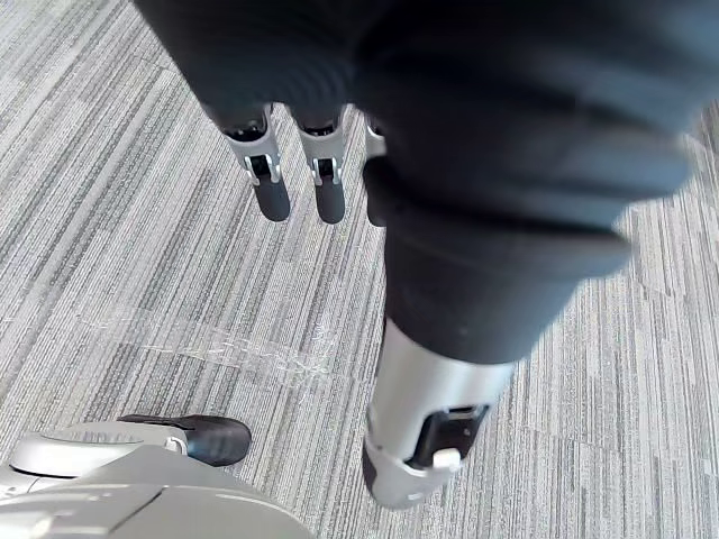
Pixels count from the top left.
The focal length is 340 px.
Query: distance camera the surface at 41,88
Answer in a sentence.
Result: The camera is 56.4 centimetres from the surface at 41,88.
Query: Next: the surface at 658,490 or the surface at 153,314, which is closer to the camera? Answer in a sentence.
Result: The closer one is the surface at 153,314.
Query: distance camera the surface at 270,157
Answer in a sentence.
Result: The surface at 270,157 sits about 14.6 centimetres away.
